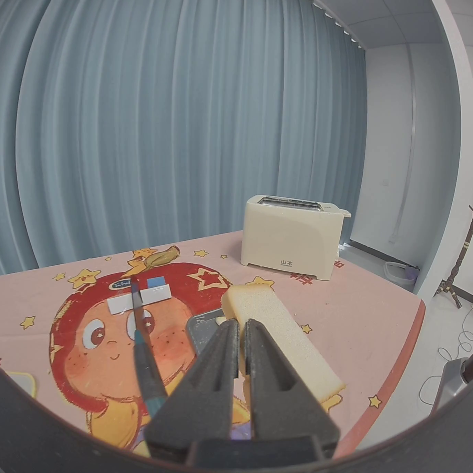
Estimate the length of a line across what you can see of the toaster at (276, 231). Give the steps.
Physical span ≈ 21.7 cm
Endpoints: (243, 225), (338, 244)
Apparent span = √((338 - 243)² + (244 - 225)²) = 97 px
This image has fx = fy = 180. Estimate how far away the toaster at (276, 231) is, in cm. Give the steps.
Depth = focal length · physical span / apparent span = 180 · 21.7 / 97 = 40.3 cm
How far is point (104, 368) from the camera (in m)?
0.171
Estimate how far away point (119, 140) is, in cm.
73.4
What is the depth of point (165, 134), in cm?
84.0
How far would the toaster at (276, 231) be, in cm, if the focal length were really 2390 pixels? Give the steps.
Depth = focal length · physical span / apparent span = 2390 · 21.7 / 97 = 534.7 cm
